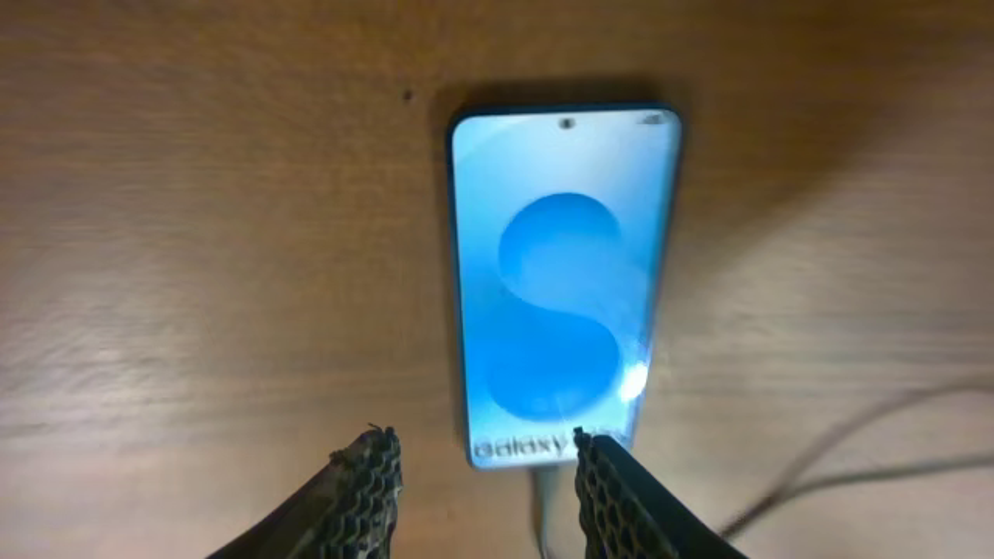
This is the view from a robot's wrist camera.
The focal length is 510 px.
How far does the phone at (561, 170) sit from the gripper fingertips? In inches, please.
3.8in
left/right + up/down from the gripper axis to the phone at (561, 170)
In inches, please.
right: 0.8in, then up: 1.3in
